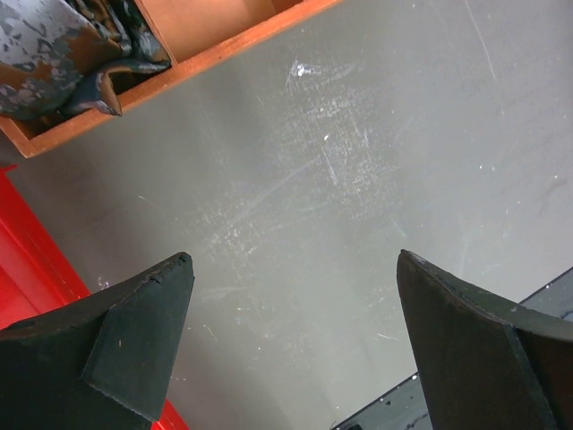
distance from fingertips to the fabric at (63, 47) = 13.4 cm
